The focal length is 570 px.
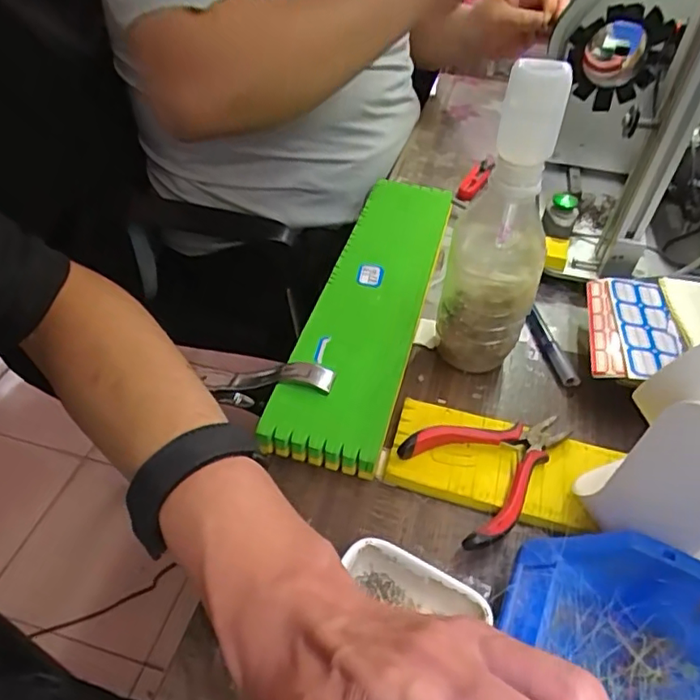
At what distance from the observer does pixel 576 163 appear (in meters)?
0.636

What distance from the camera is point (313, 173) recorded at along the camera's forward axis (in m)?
0.675

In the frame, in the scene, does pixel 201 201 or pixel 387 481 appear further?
pixel 201 201

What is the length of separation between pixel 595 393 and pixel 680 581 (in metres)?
0.193

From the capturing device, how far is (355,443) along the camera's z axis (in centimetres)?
35.9

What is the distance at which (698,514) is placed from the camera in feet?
0.822

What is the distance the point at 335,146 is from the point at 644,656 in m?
0.586

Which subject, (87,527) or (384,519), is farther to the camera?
(87,527)

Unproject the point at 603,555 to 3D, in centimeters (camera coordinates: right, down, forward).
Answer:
(12.2, 9.8, 27.4)

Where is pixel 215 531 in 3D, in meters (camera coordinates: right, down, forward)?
(-0.052, 0.070, 0.221)

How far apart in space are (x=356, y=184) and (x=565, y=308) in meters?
0.323

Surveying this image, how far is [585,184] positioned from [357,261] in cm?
30.7

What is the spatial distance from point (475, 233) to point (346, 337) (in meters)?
0.124

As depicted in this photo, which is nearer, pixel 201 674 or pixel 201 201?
pixel 201 674

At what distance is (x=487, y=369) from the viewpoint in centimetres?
43.9

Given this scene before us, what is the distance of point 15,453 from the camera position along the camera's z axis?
1.193 m

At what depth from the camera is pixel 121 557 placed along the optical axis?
1119 millimetres

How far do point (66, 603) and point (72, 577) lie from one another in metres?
0.048

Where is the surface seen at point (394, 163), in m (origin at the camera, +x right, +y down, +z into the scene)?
(0.057, -0.237, 0.726)

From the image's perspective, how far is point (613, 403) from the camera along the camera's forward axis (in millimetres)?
427

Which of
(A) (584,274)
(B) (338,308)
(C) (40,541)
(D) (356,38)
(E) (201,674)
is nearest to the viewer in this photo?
(E) (201,674)

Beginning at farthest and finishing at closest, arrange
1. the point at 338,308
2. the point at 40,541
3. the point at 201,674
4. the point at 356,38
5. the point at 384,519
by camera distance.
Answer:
the point at 40,541
the point at 356,38
the point at 338,308
the point at 384,519
the point at 201,674

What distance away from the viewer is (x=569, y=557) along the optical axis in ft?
0.941
